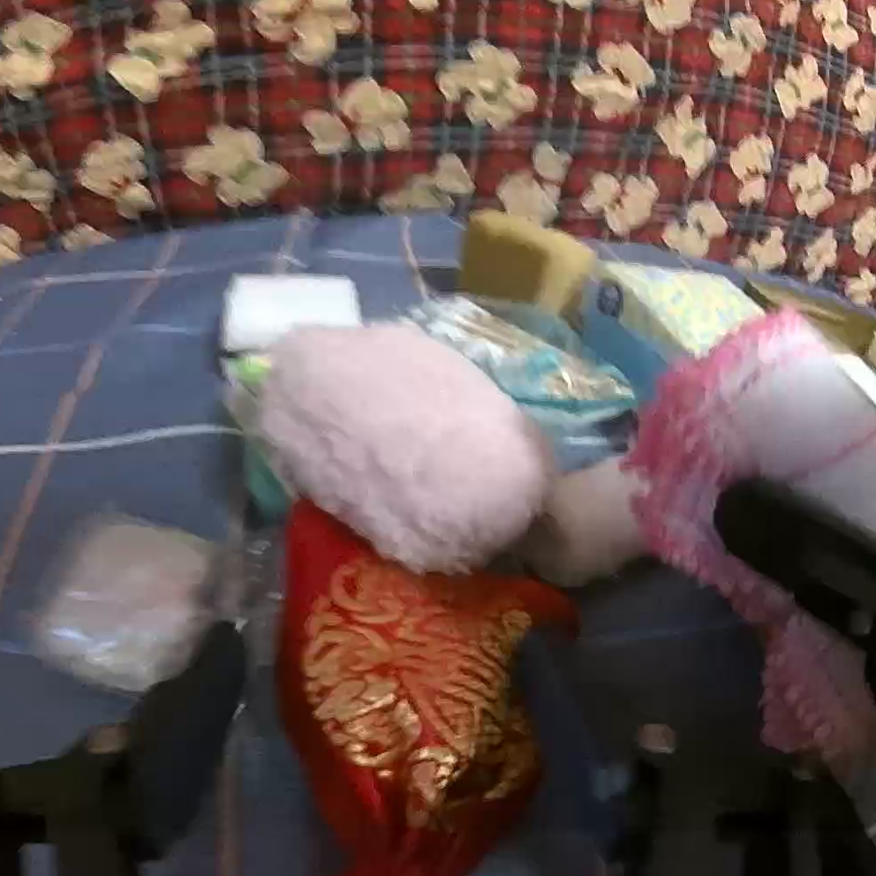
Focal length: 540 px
Question: What's the distance from my viewpoint to the fluffy pink puff located at (381, 423) (cm)? Digits only.
Answer: 10.7

Question: Please work out how wide the fluffy pink puff located at (381, 423) is. Use cm. Digits only.
Answer: 7.2

